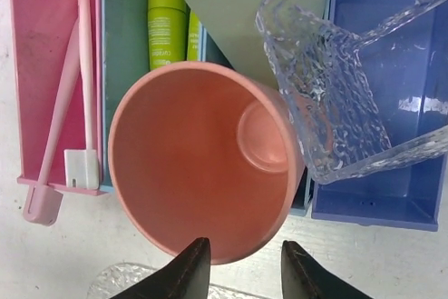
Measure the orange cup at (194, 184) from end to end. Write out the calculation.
Real span ≈ 8.4 cm
Edges: (170, 254), (233, 71)
Apparent span = √((233 − 170)² + (254 − 71)²) = 194 px
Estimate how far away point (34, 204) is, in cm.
25.5
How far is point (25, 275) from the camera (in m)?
0.39
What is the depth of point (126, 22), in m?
0.26
